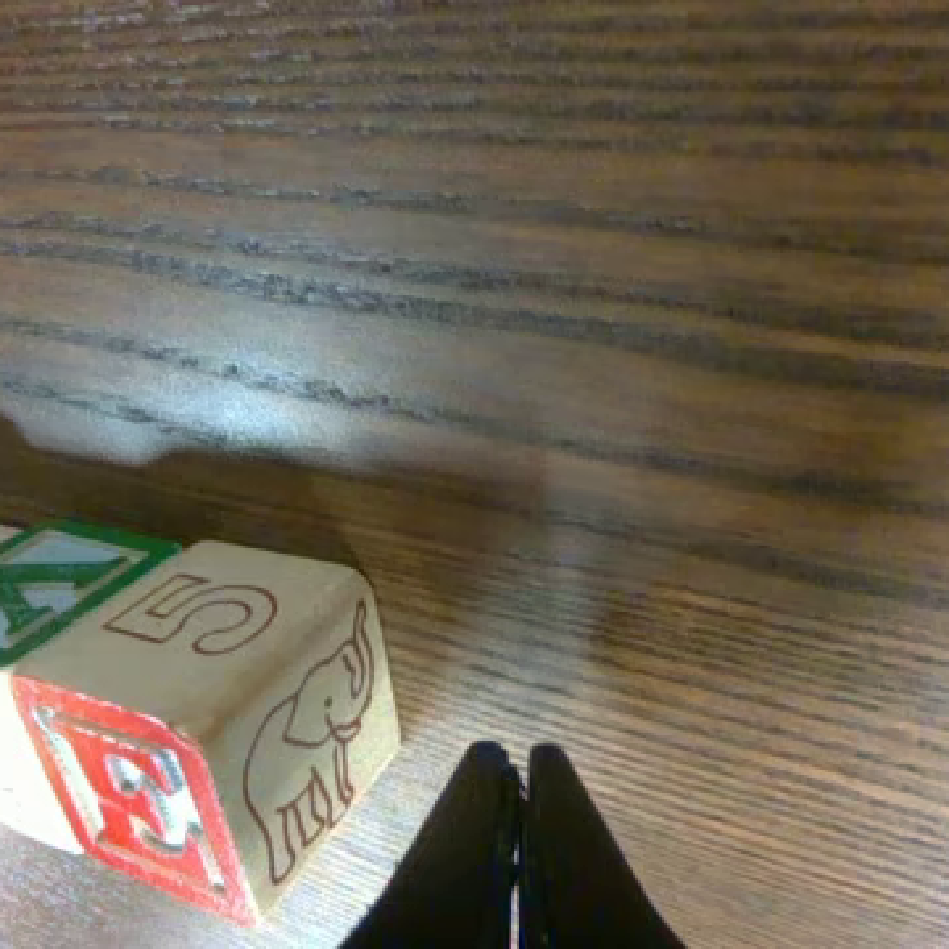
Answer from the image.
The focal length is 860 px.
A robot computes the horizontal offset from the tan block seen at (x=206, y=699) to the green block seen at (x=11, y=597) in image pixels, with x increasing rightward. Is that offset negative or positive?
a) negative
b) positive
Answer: a) negative
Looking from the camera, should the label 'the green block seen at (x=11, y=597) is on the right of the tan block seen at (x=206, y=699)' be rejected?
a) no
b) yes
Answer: b) yes
